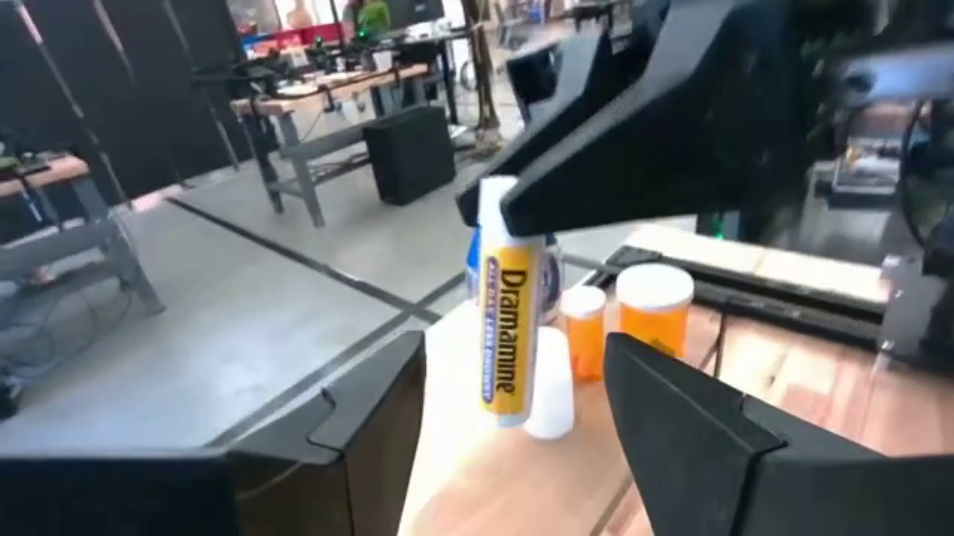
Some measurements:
> Within 3 centimetres, is the end effector aimed at the yellow-labelled bottle @ (512, 255)?
1) No 2) Yes
2
> How far ahead of the fingertips, in the direction they point, is the yellow-labelled bottle @ (512, 255)?
1) 1 centimetre 2) 4 centimetres 3) 2 centimetres
2
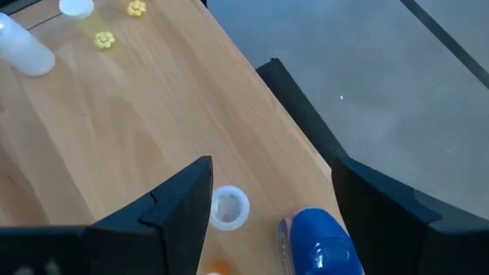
> How far ahead of the fingertips, in the direction they point, is the cap @ (76, 4)?
1) 8 centimetres 2) 16 centimetres
2
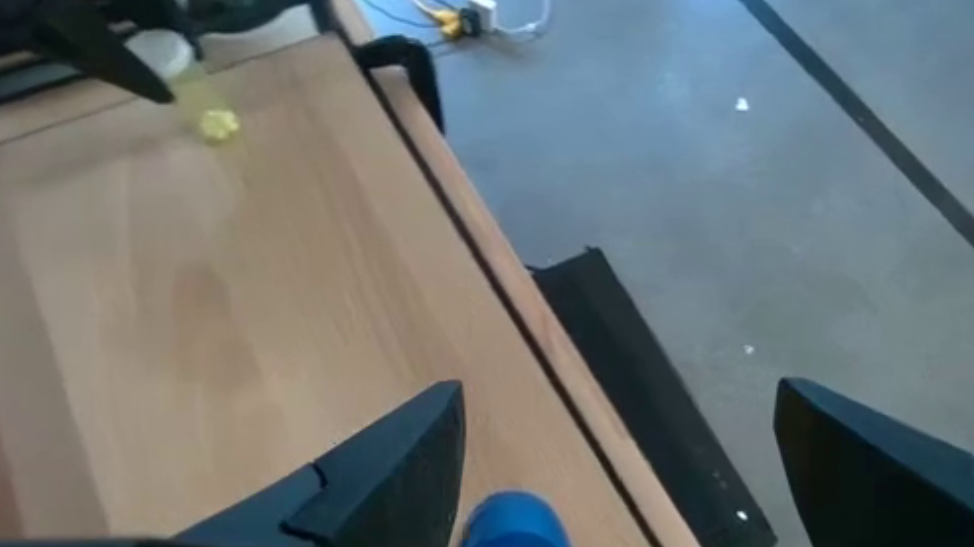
> How far ahead of the fingertips, in the direction they point, is the white cap @ (159, 46)?
1) 38 centimetres 2) 27 centimetres
2
